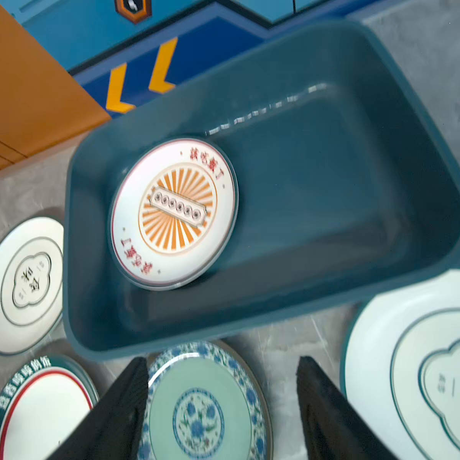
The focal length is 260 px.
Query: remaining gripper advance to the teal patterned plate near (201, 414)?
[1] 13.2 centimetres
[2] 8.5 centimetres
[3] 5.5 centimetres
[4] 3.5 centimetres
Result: 2
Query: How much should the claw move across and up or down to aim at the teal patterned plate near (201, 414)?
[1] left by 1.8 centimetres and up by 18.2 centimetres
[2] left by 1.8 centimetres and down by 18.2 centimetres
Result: 2
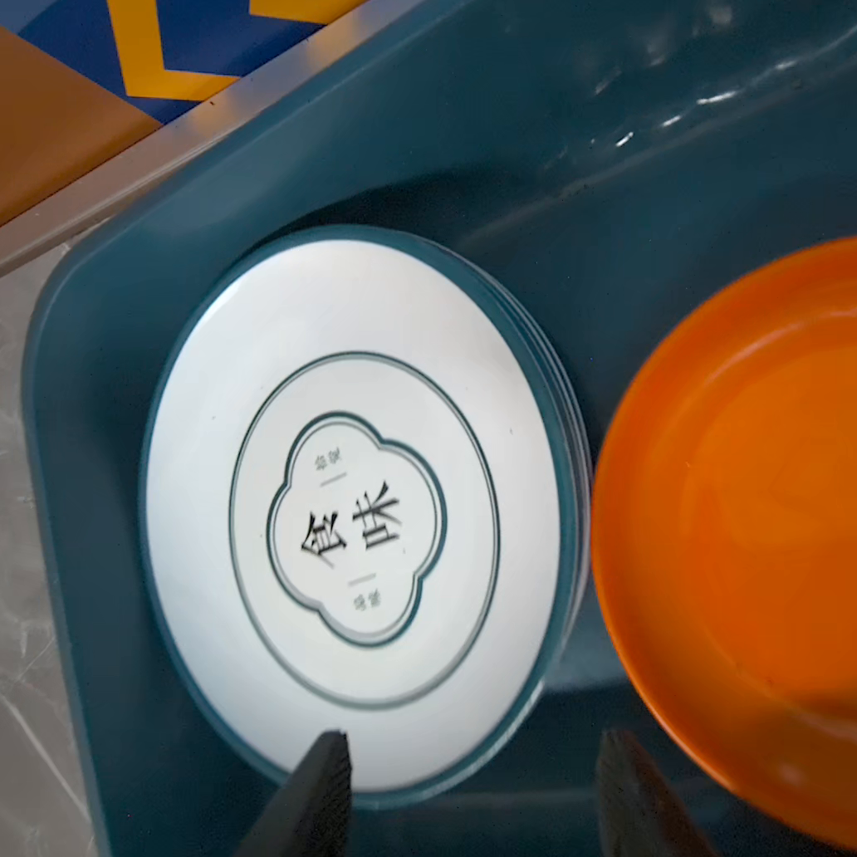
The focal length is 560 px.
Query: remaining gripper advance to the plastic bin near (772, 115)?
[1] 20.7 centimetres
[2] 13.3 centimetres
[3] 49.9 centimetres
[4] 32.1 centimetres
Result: 2
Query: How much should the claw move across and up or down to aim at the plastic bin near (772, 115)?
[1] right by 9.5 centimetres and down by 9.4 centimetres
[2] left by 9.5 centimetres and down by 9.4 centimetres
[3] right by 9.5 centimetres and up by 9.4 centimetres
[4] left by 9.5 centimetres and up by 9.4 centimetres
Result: 3
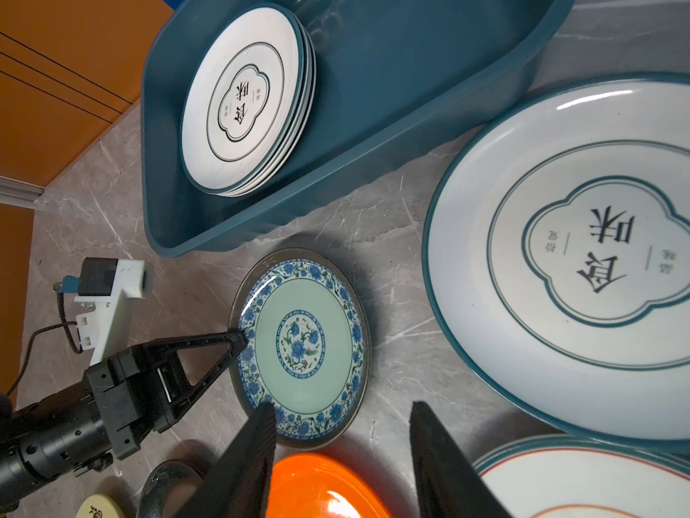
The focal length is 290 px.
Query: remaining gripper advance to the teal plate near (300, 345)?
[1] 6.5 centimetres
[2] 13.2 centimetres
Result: 2
